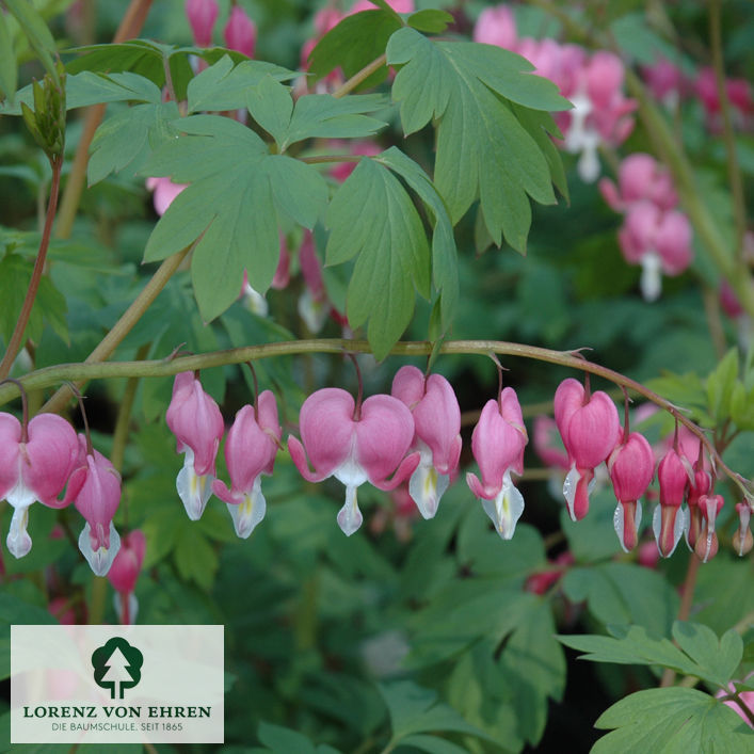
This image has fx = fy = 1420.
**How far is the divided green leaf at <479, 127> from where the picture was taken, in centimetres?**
30.1 cm

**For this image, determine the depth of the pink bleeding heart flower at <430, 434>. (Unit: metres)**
0.290 m

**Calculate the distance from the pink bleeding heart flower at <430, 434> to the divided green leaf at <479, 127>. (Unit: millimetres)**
67 mm

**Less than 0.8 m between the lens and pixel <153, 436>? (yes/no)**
yes

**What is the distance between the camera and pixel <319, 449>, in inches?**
11.3 in

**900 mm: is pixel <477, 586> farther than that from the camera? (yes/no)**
no

